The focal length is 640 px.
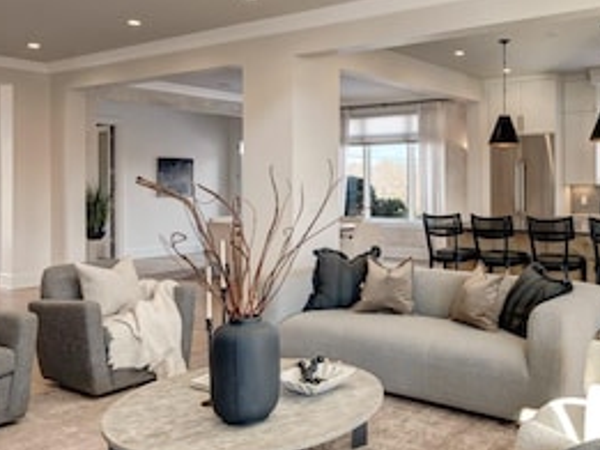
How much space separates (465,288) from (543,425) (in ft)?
6.76

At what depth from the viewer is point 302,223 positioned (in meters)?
6.15

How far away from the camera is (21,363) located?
160 inches

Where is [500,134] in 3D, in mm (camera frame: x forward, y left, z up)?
(6912, -2297, 1039)

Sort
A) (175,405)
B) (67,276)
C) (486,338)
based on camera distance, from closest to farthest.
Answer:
(175,405) < (486,338) < (67,276)

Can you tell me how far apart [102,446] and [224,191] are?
34.0ft

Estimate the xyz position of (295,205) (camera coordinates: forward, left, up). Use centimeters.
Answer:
(611, -2, 20)

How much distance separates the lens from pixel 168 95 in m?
10.3

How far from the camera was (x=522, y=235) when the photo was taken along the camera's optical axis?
6.02m

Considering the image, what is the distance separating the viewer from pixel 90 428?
3.90m

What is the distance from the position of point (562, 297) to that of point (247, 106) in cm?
391

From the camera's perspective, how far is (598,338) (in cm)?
328

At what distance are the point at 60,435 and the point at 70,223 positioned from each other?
5603 mm

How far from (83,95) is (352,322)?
6.06 metres

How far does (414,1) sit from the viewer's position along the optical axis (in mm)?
4982

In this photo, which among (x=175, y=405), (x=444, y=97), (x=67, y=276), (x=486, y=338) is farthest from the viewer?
(x=444, y=97)

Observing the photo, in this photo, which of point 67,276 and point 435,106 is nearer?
point 67,276

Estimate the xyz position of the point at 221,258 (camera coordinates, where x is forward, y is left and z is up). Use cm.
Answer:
(282, 29, -13)

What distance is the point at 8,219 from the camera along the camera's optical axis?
9.10 metres

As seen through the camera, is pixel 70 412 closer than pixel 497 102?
Yes

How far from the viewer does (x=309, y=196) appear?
623 centimetres

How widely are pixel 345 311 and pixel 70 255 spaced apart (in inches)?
220

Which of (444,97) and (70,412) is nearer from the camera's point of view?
(70,412)
